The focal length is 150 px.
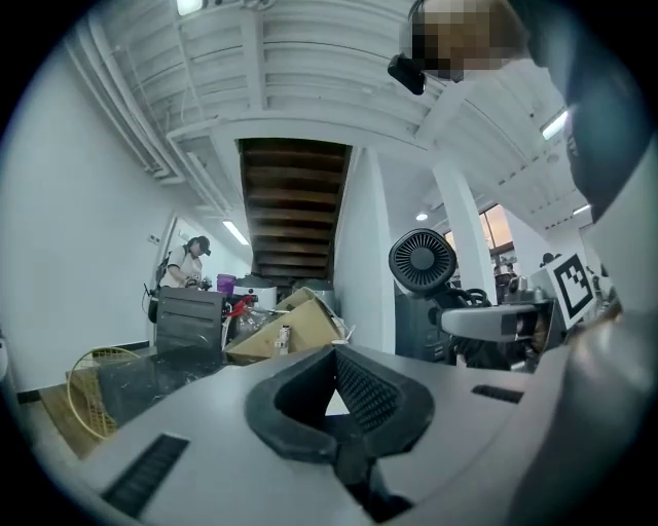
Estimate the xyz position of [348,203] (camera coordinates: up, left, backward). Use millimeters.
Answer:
(856, -234, -2090)

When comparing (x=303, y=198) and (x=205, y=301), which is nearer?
(x=205, y=301)

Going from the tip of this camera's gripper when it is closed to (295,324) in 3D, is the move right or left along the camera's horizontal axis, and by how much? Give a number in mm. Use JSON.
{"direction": "left", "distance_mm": 166}

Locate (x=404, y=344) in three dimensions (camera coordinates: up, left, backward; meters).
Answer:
(-0.612, -0.557, -1.042)

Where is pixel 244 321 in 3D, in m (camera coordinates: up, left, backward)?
(-0.318, 0.489, -0.777)

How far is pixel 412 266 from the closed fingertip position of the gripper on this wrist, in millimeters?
111

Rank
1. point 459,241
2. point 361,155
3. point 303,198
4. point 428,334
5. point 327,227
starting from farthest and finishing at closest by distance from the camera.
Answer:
point 327,227 → point 303,198 → point 361,155 → point 459,241 → point 428,334

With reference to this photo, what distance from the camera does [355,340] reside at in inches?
57.90

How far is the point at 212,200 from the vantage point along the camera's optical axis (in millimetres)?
2041

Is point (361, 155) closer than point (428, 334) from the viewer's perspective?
No

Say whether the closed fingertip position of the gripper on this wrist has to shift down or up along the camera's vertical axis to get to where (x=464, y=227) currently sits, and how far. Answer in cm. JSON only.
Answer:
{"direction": "up", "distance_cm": 39.5}

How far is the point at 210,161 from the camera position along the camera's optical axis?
1477 millimetres

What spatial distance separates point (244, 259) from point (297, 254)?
7.188ft

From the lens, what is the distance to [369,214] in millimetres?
1311

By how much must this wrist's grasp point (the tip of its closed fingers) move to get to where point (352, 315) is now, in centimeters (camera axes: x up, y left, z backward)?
(-50.9, -21.9, -153.0)

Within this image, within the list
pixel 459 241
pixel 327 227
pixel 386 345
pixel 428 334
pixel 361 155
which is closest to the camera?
pixel 386 345

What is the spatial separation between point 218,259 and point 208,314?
3.044 m

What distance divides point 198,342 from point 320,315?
0.724 m

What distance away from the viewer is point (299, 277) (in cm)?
272.0

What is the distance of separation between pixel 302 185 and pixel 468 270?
6.601 ft

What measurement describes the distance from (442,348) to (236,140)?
278.8cm

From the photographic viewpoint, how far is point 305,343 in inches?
25.53

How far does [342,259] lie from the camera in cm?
223.9

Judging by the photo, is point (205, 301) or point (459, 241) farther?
point (459, 241)

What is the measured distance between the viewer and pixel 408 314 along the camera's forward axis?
1098 millimetres

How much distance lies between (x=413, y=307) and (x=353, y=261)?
0.836 m

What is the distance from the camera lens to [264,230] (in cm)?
212.7
